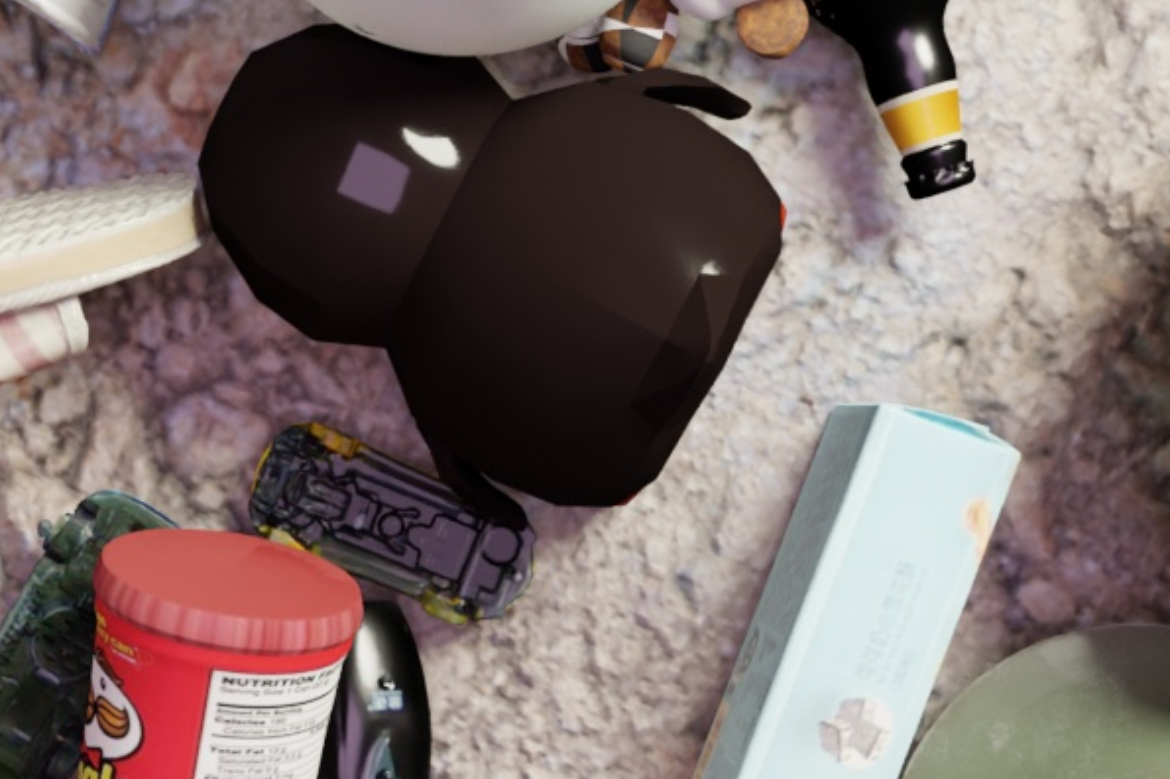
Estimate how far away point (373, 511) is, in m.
0.63
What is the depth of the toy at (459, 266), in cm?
57.8
